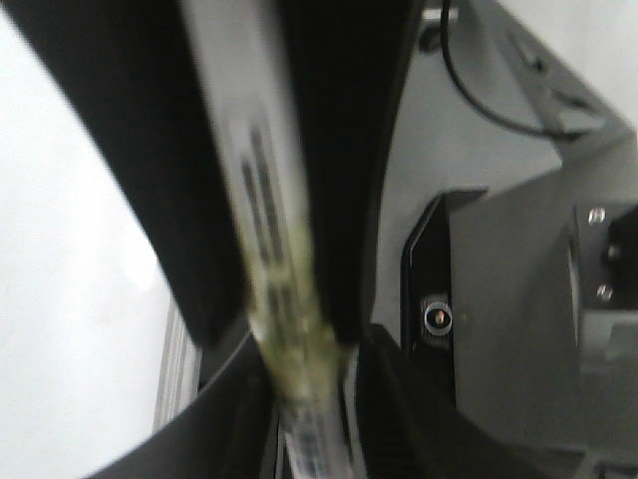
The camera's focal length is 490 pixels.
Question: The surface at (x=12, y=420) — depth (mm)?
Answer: 219 millimetres

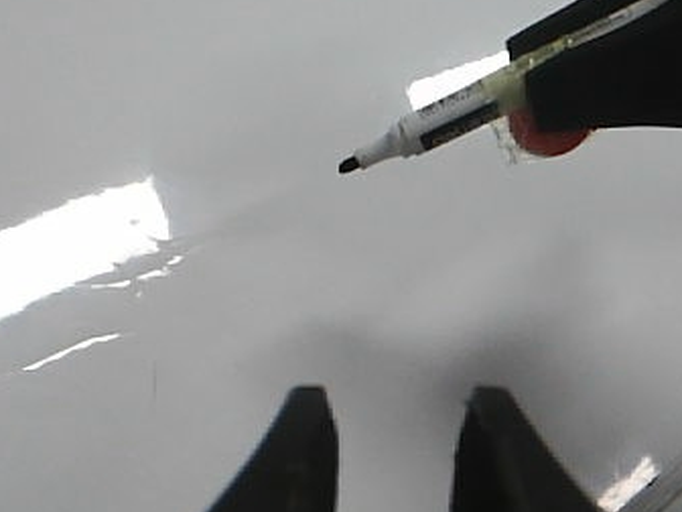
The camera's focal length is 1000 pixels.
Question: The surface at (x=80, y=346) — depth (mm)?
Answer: 333 millimetres

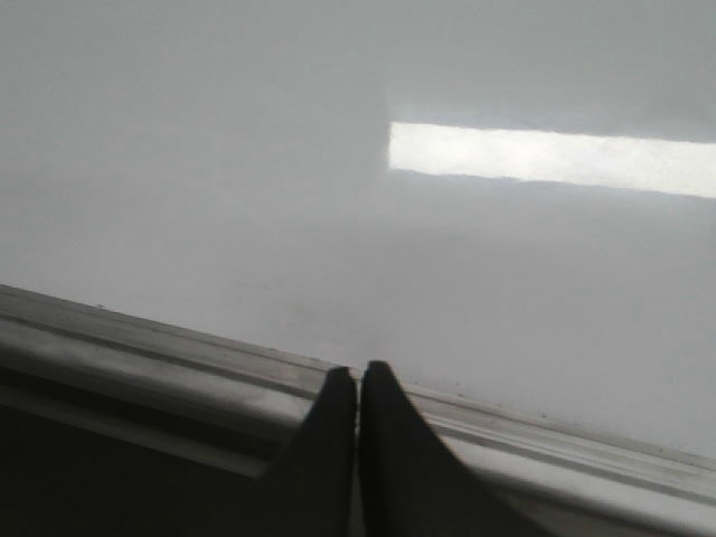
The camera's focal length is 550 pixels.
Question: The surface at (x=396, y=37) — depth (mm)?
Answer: 230 millimetres

